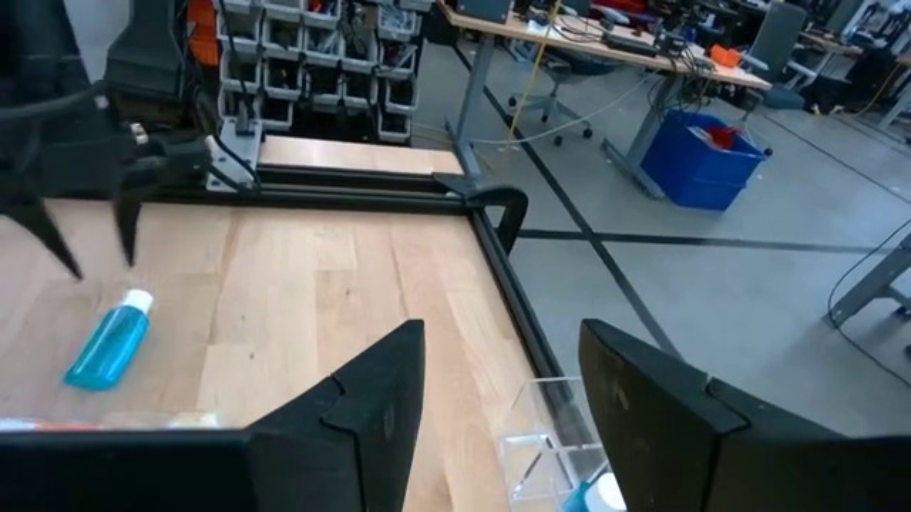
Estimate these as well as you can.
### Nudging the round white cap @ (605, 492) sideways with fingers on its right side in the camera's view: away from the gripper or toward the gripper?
Toward the gripper

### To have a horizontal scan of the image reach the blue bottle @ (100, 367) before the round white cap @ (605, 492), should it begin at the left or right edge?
Left

